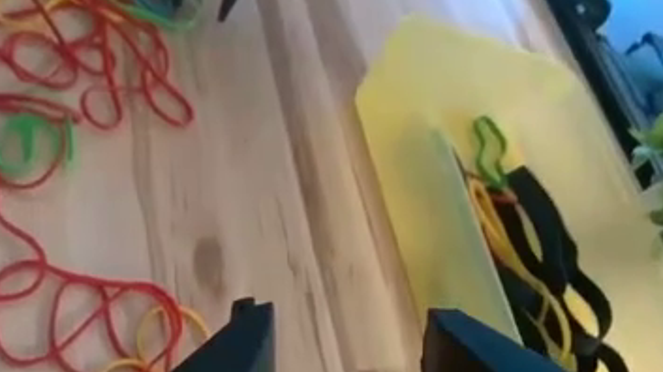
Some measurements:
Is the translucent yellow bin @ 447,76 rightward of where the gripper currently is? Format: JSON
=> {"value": true}
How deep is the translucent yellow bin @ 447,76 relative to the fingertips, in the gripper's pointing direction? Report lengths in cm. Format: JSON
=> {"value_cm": 35.7}
